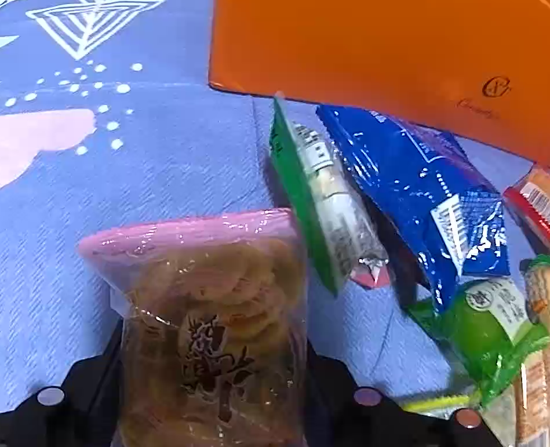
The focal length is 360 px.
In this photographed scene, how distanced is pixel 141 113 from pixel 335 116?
0.096 metres

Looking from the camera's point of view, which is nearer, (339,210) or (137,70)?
(339,210)

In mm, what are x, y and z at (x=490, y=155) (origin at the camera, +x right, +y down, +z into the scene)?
(158, -50, 221)

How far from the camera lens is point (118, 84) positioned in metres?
0.171

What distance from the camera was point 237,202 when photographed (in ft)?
0.512

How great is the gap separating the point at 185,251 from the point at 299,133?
0.186 ft

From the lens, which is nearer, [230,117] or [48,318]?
[48,318]

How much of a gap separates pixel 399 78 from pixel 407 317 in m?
0.120

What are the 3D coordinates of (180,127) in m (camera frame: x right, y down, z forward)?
(-0.045, -0.047, 0.167)

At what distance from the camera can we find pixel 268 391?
0.092 meters

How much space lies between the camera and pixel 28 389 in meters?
0.100

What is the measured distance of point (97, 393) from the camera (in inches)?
2.70

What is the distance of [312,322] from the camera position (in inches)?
5.52

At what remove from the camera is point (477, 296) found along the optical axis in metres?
0.133

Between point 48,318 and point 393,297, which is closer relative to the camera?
point 48,318

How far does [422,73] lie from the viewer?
168mm

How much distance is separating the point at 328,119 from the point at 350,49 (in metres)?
0.045
